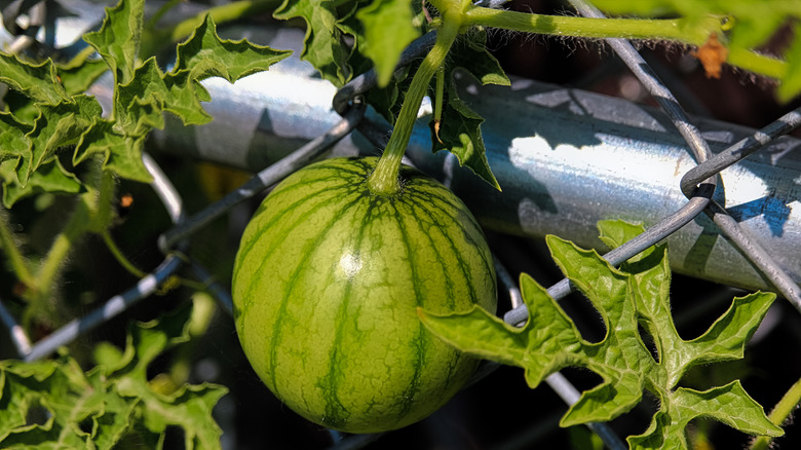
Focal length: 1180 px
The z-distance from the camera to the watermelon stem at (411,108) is 27.7 cm.
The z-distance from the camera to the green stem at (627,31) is 26.7 cm.
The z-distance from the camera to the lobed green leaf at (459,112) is 29.0 cm.
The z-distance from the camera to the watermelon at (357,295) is 27.6 cm.
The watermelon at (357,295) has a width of 6.3 cm.
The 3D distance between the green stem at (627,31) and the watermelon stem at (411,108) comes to 5.2 cm.
